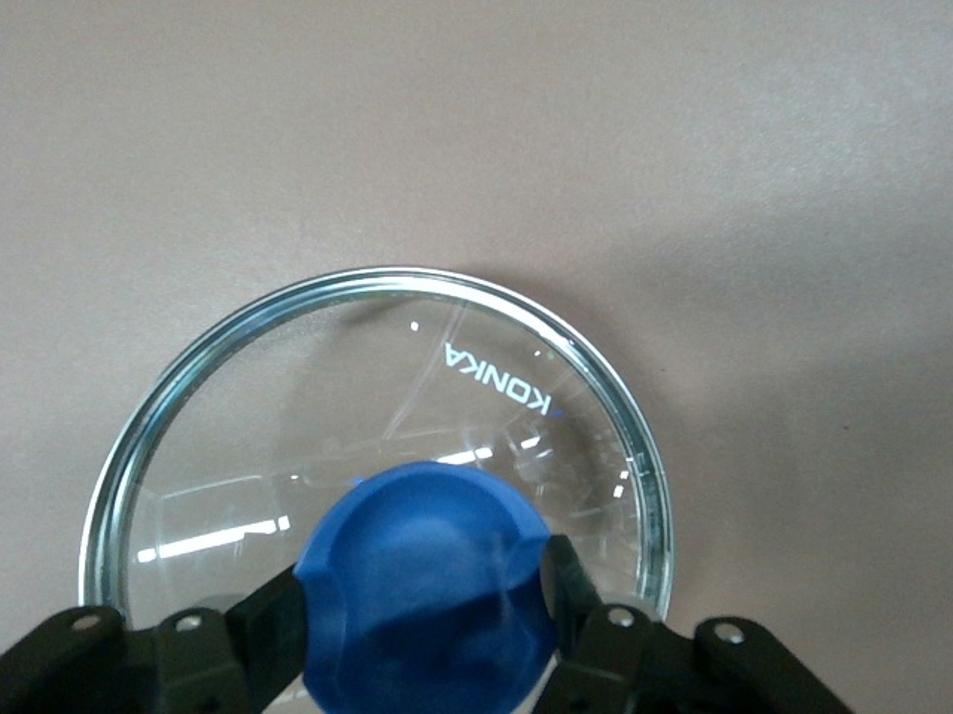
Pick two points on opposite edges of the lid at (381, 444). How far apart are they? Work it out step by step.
Real span: about 15.7 cm
Edges: (112, 451), (650, 438)
Apparent span = sqrt((650 - 112)^2 + (451 - 438)^2) = 538 px
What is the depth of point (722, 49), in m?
0.200
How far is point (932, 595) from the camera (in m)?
0.217
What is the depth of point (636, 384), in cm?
21.4
